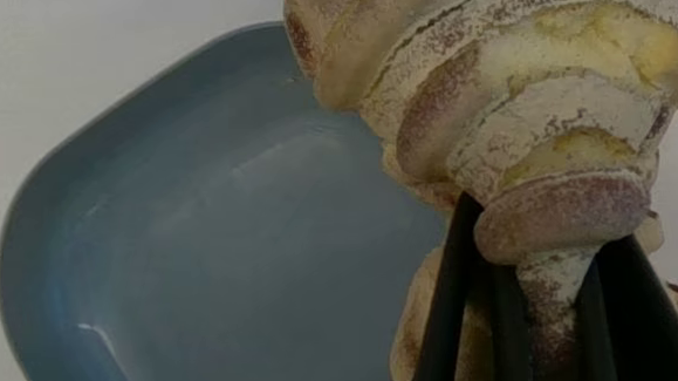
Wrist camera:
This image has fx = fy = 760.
Along the depth axis, the surface at [100, 335] lies beyond the surface at [587, 149] by 145 mm.
Between the surface at [75, 15] and the surface at [565, 320], the one that lies farther from the camera is the surface at [75, 15].
From the lens, the surface at [630, 36] is about 91 mm away.
Relative to the camera, the surface at [649, 74] sits at a depth of 91 mm.
Taking depth into account, the surface at [100, 335] and the surface at [565, 320] are 173 mm apart.
The distance from the camera to the surface at [333, 287] is 214 mm.
